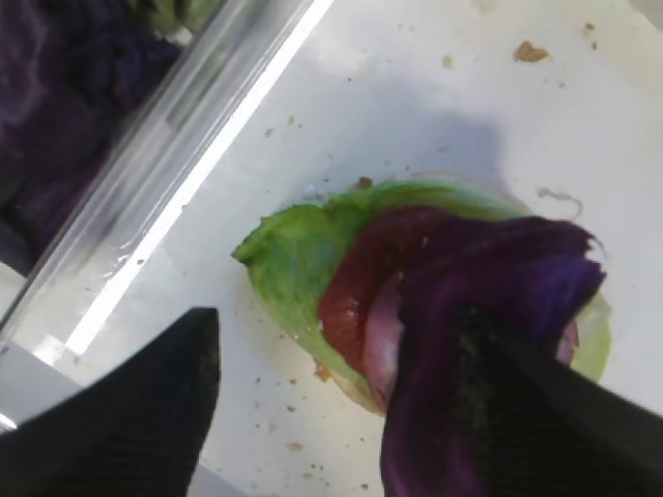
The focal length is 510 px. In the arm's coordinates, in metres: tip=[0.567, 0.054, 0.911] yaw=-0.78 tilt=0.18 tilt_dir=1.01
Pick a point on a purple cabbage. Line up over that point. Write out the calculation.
Purple cabbage: at (523, 269)
Going straight down, the gripper lands at: (339, 289)
Gap right in the image ≈ 0.043 m
Gap up in the image ≈ 0.017 m
Image right, in the arm's axes = (cos(yaw), sin(yaw)) = (cos(-0.78), sin(-0.78)) = (0.711, -0.703)
Image up, in the arm's axes = (-sin(yaw), cos(yaw)) = (0.703, 0.711)
Move = gap right · image right + gap up · image up = 0.043 · (0.711, -0.703) + 0.017 · (0.703, 0.711) = (0.043, -0.018) m
Target = tip + move = (0.567, 0.054) + (0.043, -0.018) = (0.610, 0.036) m
Length of the move = √(0.043² + (-0.018)²) = 0.047 m
Lined up already (within 0.02 m)? 0.047 ≥ 0.02, so no
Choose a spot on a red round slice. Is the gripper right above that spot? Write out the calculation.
Red round slice: at (395, 235)
Going straight down, the gripper lands at: (339, 289)
Gap right in the image ≈ 0.017 m
Gap up in the image ≈ 0.017 m
Image right, in the arm's axes = (cos(yaw), sin(yaw)) = (cos(-0.78), sin(-0.78)) = (0.711, -0.703)
Image up, in the arm's axes = (-sin(yaw), cos(yaw)) = (0.703, 0.711)
Move = gap right · image right + gap up · image up = 0.017 · (0.711, -0.703) + 0.017 · (0.703, 0.711) = (0.024, 0.000) m
Target = tip + move = (0.567, 0.054) + (0.024, 0.000) = (0.591, 0.054) m
Length of the move = √(0.024² + 0.000²) = 0.024 m
Lined up (within 0.02 m)? 0.024 ≥ 0.02, so no
